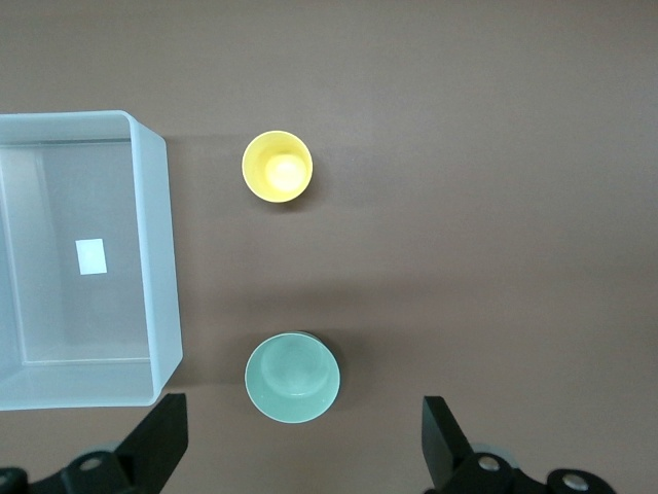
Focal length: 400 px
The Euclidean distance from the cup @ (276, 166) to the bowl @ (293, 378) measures 287 millimetres.
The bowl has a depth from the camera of 550 millimetres.
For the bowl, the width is 123 millimetres.
